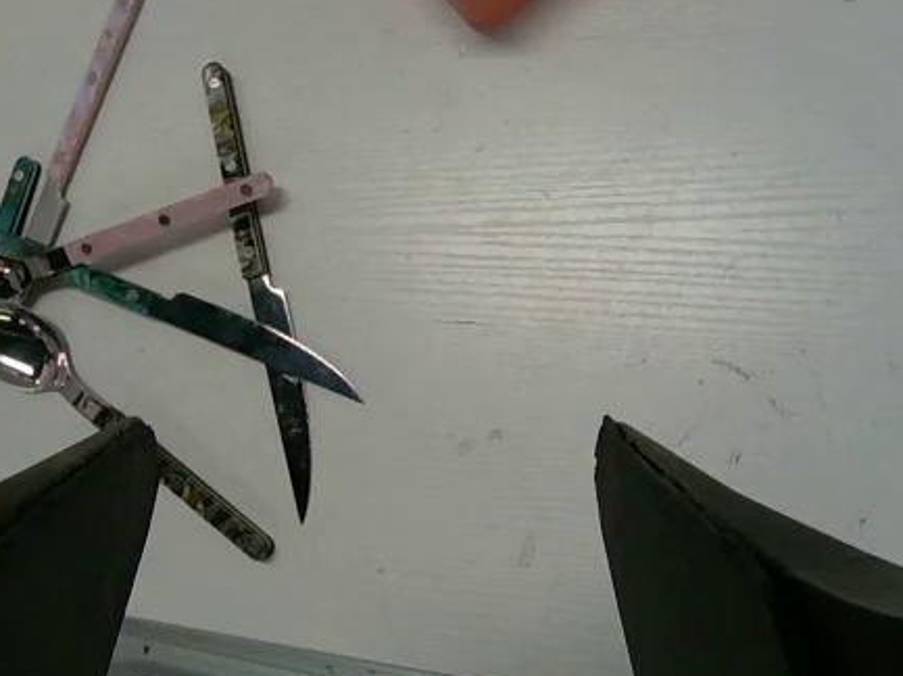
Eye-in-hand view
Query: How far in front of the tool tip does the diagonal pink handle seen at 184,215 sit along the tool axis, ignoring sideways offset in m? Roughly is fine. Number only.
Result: 0.22
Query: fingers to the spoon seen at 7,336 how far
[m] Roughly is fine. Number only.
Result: 0.34
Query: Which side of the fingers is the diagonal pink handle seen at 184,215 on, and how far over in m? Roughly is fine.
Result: left by 0.11
